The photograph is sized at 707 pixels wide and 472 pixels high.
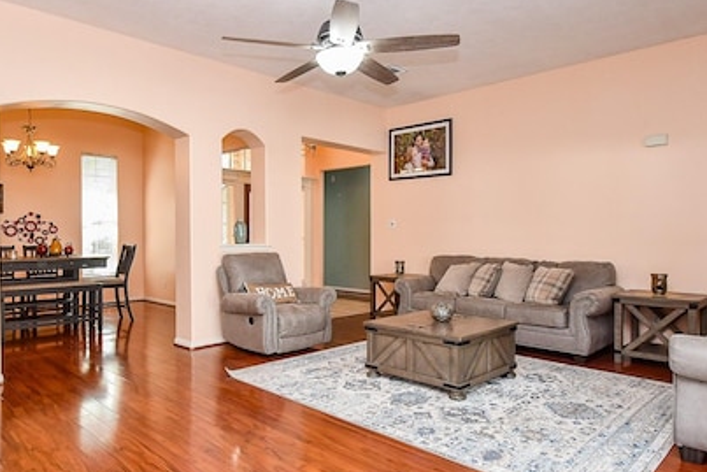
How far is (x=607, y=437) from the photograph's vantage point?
3.03 metres

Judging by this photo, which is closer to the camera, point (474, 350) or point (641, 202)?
point (474, 350)

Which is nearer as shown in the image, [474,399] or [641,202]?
[474,399]

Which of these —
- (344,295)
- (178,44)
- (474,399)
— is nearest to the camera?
(474,399)

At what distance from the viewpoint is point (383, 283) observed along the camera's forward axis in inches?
311

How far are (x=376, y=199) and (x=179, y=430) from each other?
510cm

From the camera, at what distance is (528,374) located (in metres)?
4.31

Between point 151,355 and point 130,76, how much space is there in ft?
8.66

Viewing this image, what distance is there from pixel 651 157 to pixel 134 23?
502 cm

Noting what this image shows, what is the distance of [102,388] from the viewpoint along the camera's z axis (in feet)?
13.1

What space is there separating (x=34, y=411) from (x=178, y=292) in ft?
6.92

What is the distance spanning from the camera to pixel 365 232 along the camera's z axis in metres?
9.62

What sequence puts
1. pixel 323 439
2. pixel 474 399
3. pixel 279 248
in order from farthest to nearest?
pixel 279 248 > pixel 474 399 > pixel 323 439

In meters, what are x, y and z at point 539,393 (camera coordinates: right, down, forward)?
(1.33, 1.13, 3.80)

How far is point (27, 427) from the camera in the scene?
3210 mm

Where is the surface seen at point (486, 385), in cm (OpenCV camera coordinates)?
(101, 113, 402)

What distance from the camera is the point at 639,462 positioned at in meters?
2.73

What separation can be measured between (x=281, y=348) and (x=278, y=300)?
0.57m

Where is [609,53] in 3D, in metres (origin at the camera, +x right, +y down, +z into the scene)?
(2.59, -1.85, 5.32)

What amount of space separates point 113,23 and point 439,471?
432 centimetres

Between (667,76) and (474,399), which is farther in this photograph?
(667,76)

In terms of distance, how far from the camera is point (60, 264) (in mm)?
5911

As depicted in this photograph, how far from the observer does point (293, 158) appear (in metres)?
6.24
